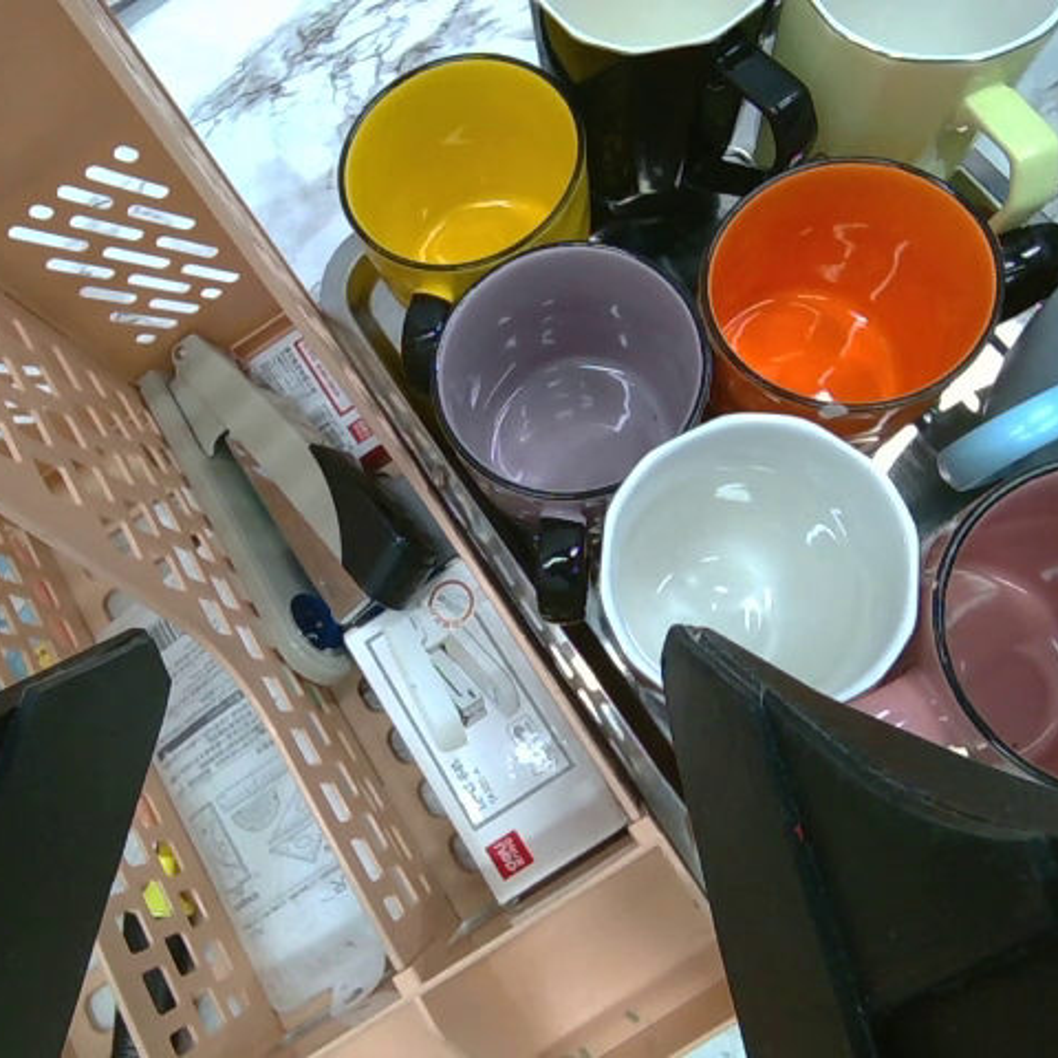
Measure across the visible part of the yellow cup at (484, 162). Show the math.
Actual size ≈ 8.9 cm
Endpoints: (378, 265), (559, 91)
Apparent size = √((559 - 378)² + (265 - 91)²) = 251 px
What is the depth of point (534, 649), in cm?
31.1
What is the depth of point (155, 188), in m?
0.284
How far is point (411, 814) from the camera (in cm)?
33.3
